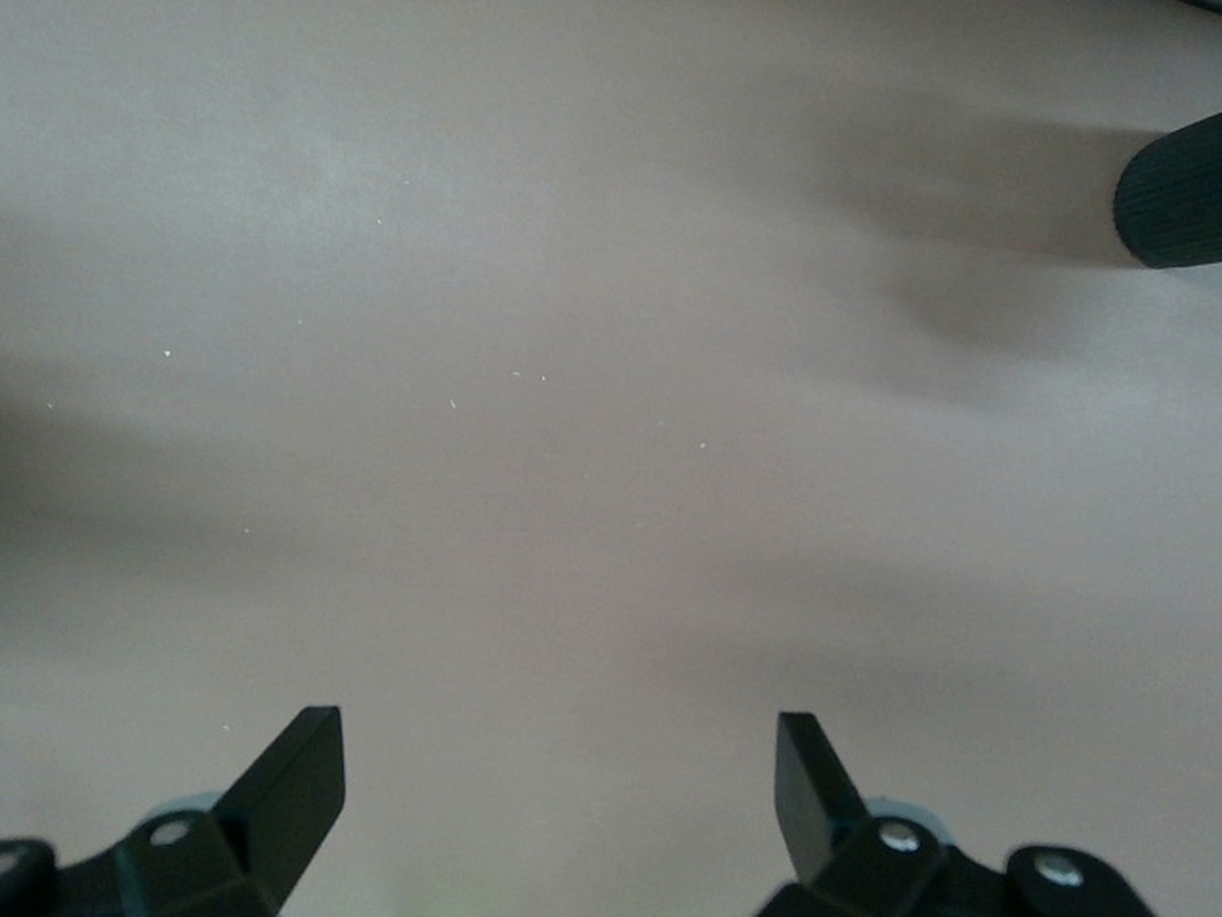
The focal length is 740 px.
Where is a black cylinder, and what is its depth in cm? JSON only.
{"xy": [1169, 191], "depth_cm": 46.9}
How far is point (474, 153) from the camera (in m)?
0.532
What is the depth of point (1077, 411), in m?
0.560
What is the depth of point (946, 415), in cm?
56.1
